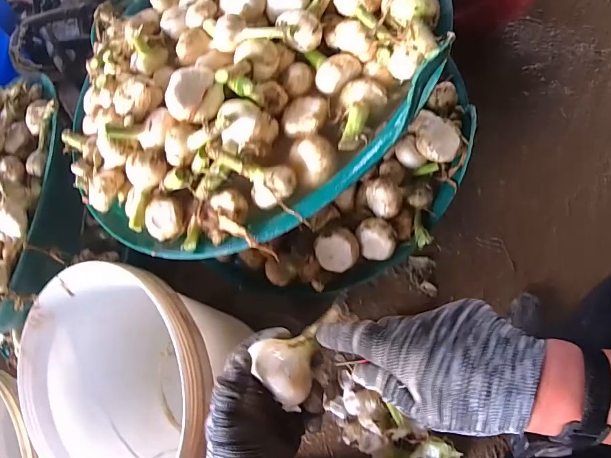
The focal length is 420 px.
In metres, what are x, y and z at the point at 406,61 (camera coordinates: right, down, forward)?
(0.103, -0.185, 0.426)

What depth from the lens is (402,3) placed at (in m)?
0.40

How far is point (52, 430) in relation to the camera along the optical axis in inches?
19.03

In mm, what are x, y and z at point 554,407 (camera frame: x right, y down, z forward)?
(152, 111, 212)

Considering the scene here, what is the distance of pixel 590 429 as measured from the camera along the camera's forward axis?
7.89 inches

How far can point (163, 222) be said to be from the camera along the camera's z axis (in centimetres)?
45.6

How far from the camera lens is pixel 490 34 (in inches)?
31.25

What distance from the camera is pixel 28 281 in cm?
53.4

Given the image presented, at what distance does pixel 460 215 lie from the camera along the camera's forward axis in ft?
2.42

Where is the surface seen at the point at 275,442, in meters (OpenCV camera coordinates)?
(-0.030, 0.170, 0.310)

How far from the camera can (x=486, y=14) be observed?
0.78 metres

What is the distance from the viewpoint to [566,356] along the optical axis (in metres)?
0.23
